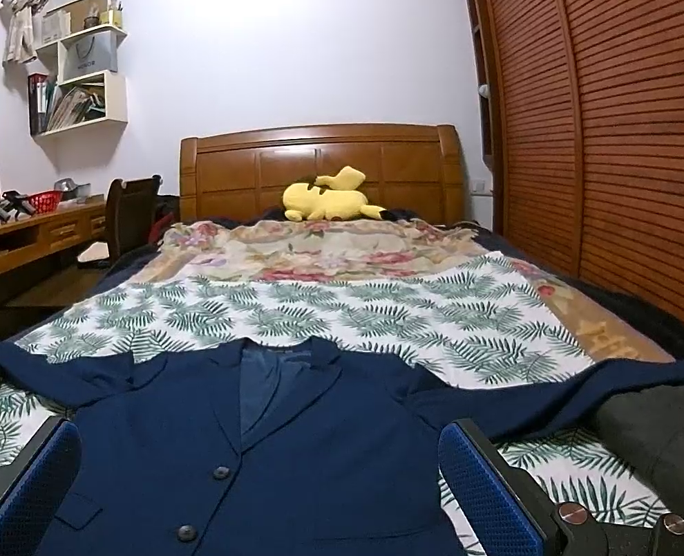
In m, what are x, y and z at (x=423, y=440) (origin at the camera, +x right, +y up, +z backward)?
(0.100, -0.185, -0.472)

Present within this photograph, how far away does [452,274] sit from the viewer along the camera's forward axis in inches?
45.30

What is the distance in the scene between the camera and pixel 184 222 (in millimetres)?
1989

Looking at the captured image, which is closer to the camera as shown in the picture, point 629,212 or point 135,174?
point 629,212

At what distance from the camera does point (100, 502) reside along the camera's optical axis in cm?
33.5

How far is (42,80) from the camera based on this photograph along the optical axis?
68.03 inches

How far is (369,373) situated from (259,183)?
1.59m

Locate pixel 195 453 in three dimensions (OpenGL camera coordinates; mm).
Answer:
(-162, -203, -445)

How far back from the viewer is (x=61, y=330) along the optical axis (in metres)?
0.83

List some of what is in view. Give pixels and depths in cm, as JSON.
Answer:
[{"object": "navy blue blazer", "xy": [264, 507], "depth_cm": 36.7}]

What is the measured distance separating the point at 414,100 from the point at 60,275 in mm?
1893

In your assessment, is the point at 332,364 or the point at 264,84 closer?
the point at 332,364

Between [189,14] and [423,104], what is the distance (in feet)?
4.33

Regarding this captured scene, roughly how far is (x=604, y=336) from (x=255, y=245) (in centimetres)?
129.6

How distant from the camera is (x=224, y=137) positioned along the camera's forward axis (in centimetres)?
204.6

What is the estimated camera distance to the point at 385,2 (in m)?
1.91

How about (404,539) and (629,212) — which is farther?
(629,212)

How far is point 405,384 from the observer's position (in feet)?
1.97
